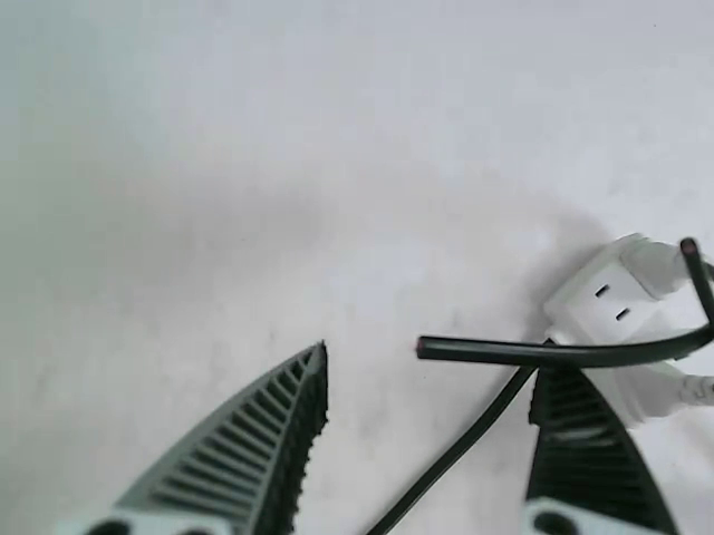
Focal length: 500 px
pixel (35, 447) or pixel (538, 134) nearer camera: Pixel (35, 447).
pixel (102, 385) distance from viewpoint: 20.2 cm.
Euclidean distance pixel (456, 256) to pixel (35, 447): 18.8 cm.
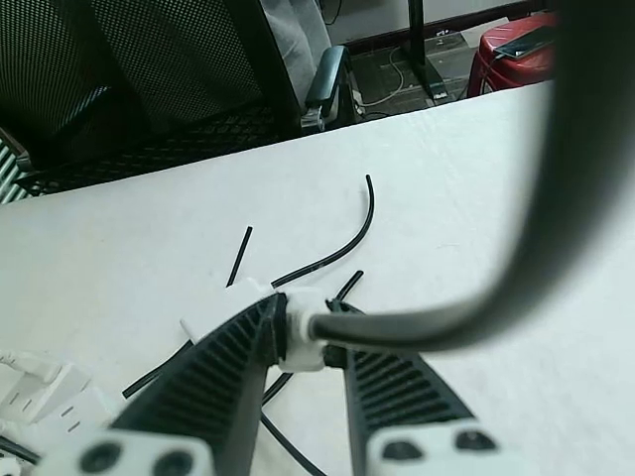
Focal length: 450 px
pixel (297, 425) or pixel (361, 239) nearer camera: Pixel (297, 425).
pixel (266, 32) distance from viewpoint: 51.8 cm.
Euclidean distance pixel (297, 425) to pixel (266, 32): 44.6 cm.
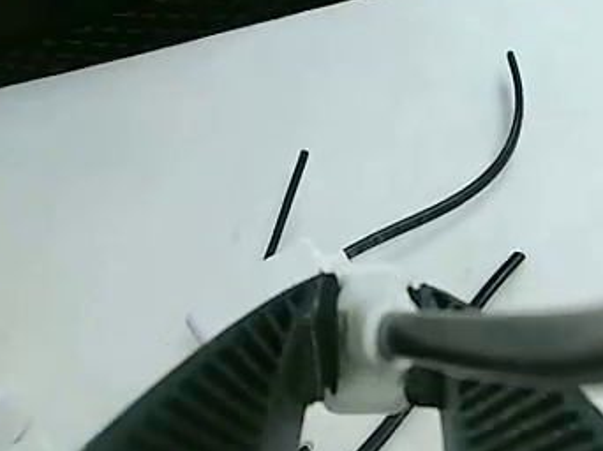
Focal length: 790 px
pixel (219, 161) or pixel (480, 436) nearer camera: Pixel (480, 436).
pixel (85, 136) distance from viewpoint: 38.2 cm.
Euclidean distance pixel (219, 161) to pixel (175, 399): 24.6 cm.
